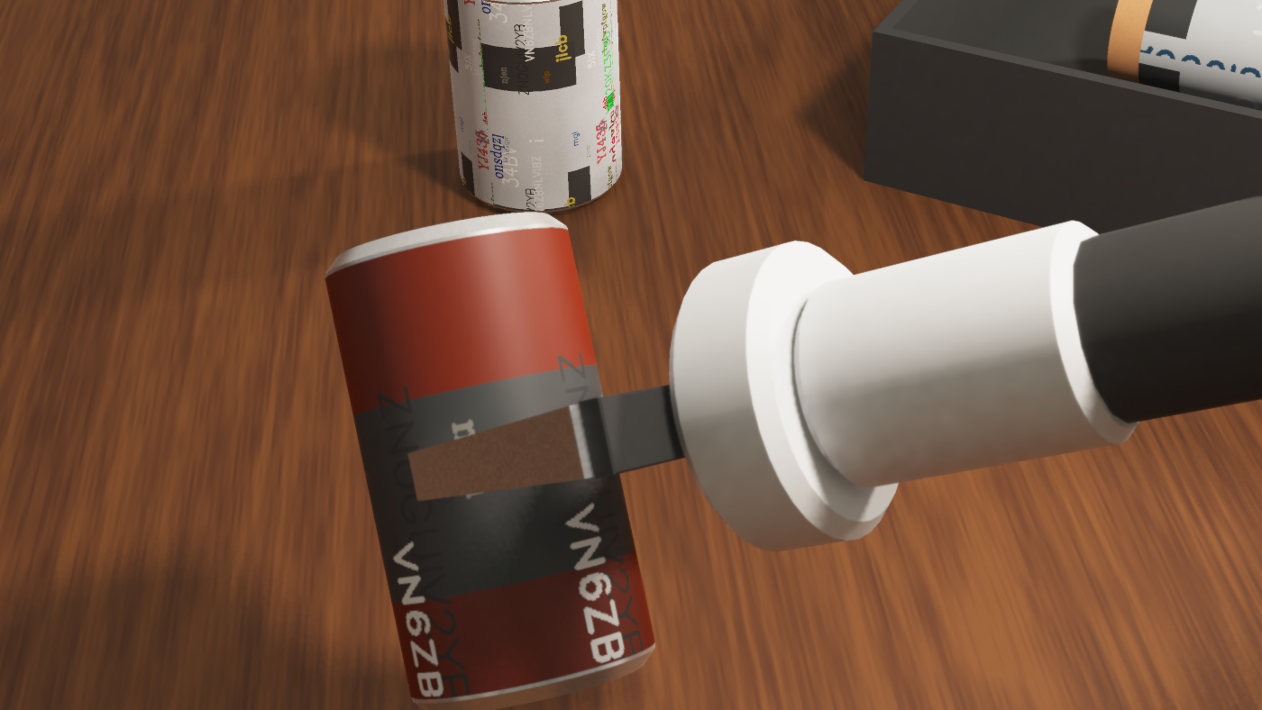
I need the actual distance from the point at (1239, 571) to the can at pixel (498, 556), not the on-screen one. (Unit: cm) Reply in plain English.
The vector from the point at (1239, 571) to the can at pixel (498, 556) has a length of 29.6 centimetres.
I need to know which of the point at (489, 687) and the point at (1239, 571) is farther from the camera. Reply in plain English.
Of the point at (489, 687) and the point at (1239, 571), the more distant from the viewpoint is the point at (1239, 571).
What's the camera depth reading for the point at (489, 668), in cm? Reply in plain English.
Measured from the camera, the point at (489, 668) is 45.1 centimetres away.
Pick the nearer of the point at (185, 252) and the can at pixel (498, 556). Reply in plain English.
Measured from the camera, the closer of the point at (185, 252) and the can at pixel (498, 556) is the can at pixel (498, 556).
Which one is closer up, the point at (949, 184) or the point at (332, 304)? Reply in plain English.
Between the point at (949, 184) and the point at (332, 304), the lens is nearest to the point at (332, 304).
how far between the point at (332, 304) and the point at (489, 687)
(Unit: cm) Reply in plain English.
The point at (489, 687) lies at a distance from the point at (332, 304) of about 10.8 centimetres.
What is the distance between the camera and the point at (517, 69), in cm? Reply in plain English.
From the lens, the point at (517, 69) is about 76.0 centimetres away.
